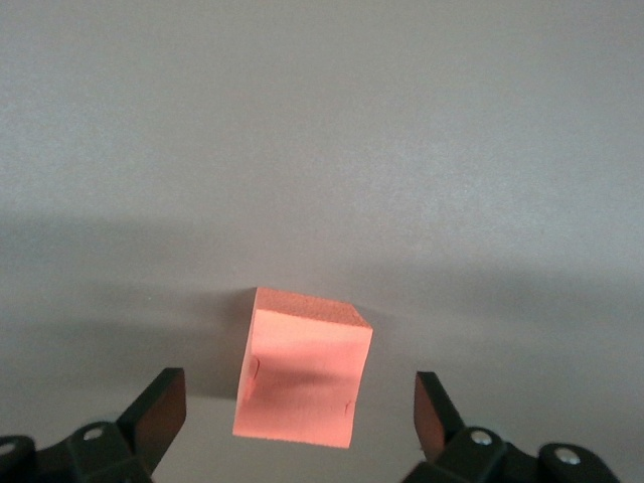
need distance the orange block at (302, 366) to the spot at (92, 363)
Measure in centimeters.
13.1 centimeters.
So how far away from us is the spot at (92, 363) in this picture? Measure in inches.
8.8 inches.
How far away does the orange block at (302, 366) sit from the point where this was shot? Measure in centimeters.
18.3 centimeters.
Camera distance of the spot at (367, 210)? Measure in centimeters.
24.0 centimeters.
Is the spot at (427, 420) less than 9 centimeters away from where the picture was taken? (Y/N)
N.
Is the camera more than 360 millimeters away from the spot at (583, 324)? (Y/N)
N.
